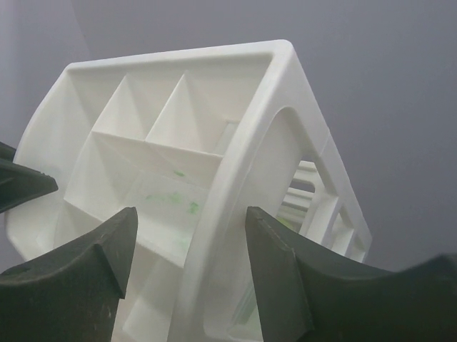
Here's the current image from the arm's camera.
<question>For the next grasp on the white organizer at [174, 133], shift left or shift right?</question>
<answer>Left.</answer>
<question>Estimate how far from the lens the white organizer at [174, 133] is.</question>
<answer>20.5 cm.</answer>
